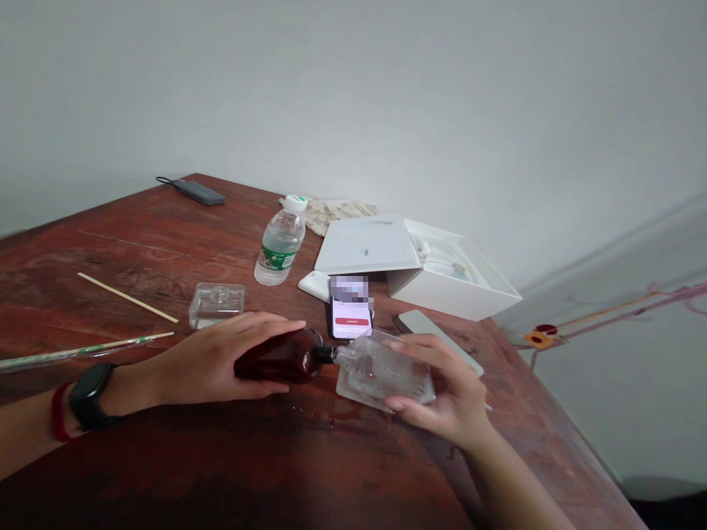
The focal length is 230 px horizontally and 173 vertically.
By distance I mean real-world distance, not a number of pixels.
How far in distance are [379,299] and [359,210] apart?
477 mm

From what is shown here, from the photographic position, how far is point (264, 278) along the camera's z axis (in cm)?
41.8

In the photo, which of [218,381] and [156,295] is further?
[156,295]

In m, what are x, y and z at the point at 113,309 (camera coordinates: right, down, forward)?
(-0.332, 0.082, 0.266)

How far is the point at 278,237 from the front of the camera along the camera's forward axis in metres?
0.34

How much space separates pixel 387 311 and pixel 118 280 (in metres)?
0.48

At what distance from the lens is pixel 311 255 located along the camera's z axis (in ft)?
1.80

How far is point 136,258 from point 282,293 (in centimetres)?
27.6

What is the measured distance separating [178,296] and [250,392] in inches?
9.30

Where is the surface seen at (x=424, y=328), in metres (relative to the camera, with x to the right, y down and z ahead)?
(0.131, 0.159, 0.469)

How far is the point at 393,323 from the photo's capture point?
47.2cm

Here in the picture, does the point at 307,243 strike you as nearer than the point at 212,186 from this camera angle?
Yes

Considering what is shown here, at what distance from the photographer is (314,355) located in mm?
241

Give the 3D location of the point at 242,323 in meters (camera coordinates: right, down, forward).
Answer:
(-0.117, 0.083, 0.228)

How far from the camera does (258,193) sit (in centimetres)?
76.0

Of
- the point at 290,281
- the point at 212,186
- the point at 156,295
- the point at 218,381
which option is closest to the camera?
the point at 218,381

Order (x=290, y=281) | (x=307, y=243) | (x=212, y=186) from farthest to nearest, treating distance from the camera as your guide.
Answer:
(x=212, y=186)
(x=307, y=243)
(x=290, y=281)

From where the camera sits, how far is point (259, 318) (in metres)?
0.24

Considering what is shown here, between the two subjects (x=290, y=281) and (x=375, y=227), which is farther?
(x=375, y=227)

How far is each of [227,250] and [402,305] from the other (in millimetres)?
415

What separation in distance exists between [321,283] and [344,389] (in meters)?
0.25

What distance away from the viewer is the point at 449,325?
21.20 inches

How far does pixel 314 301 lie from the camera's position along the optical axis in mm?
432
